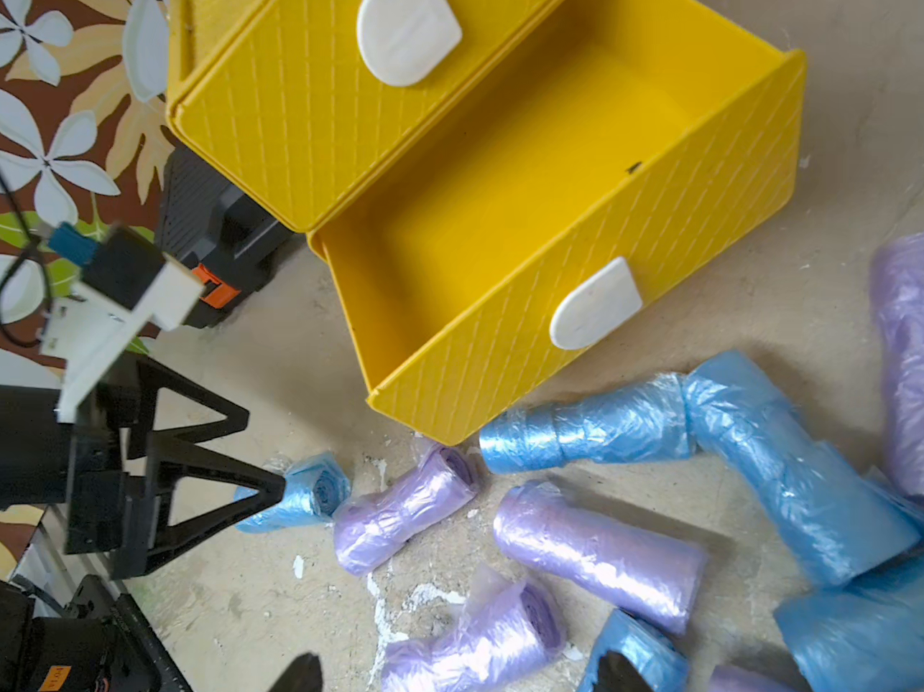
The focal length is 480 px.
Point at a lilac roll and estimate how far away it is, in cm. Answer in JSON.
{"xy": [641, 569], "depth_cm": 22.5}
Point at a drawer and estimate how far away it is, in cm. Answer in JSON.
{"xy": [623, 141], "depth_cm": 25.4}
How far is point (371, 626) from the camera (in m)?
0.327
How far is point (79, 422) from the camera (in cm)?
23.9
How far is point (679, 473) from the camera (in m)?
0.259
